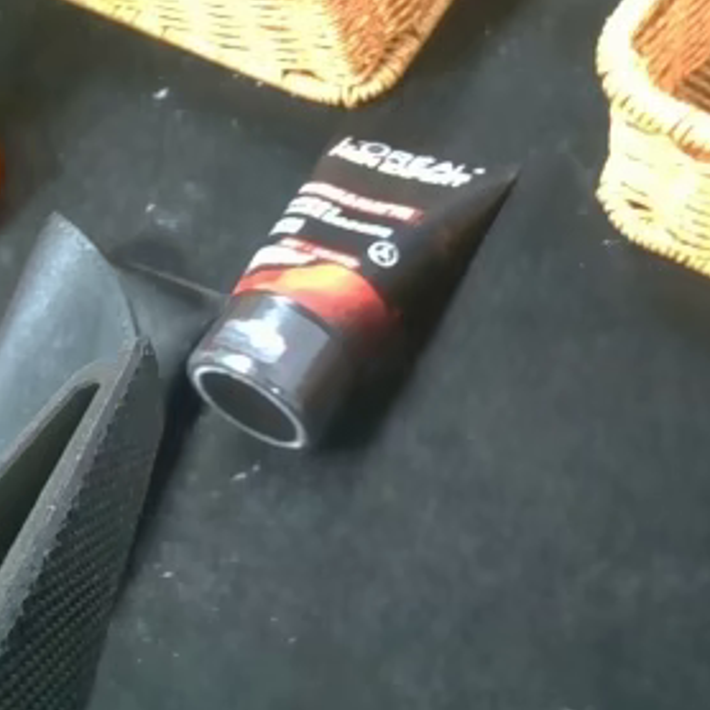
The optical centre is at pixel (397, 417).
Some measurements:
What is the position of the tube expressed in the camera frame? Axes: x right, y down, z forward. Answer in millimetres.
-6, -62, 277

